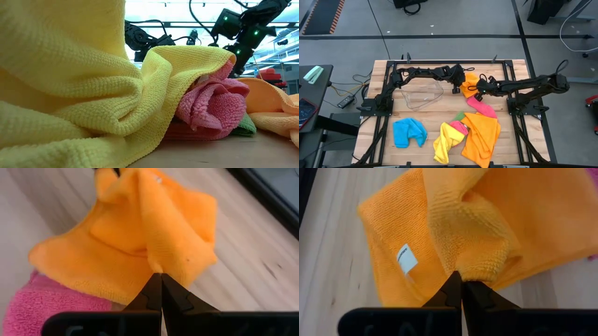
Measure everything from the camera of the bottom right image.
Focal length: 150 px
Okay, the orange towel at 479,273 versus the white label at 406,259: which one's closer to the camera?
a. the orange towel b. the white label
a.

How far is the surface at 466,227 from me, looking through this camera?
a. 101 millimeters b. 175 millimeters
a.

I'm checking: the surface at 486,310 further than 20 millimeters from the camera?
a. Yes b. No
a.

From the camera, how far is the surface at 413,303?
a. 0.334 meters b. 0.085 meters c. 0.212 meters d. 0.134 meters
d.

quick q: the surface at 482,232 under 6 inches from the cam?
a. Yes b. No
a.

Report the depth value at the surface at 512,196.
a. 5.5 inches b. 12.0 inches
a.

